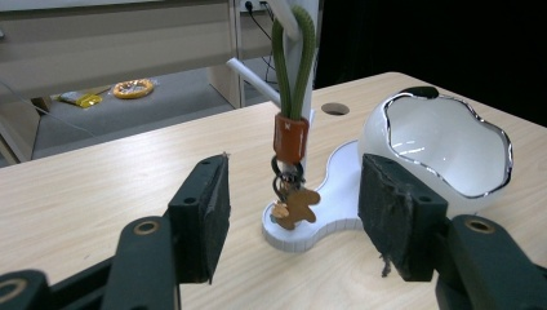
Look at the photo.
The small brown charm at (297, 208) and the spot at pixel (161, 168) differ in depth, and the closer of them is the small brown charm at (297, 208).
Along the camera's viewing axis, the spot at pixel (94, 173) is 35.5 cm out.
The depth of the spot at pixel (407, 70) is 121.4 cm.
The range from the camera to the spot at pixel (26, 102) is 161.4 cm.
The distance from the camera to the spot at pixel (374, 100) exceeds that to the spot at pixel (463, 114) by 23.9 cm.
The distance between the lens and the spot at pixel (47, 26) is 114.7 cm.
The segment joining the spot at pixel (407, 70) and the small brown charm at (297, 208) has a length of 119.5 cm.
